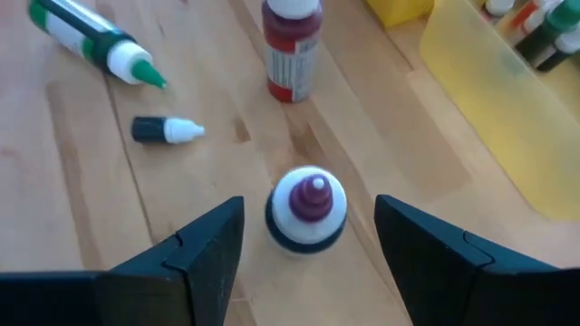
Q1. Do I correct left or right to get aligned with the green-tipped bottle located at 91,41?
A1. Left.

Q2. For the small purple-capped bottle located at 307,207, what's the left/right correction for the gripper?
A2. Left: 0.4 cm.

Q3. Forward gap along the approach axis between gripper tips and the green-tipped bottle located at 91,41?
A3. Roughly 12.4 cm.

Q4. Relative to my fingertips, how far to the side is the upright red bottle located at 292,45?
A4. Left: 0.8 cm.

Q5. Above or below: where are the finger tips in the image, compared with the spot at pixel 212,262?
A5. Above.

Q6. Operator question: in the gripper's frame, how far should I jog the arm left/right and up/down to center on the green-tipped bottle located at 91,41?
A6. Left: 14.8 cm; up: 6.3 cm.

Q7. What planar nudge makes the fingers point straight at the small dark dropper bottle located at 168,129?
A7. Left: 9.2 cm; up: 0.5 cm.

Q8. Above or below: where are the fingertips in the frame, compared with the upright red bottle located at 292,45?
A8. Below.

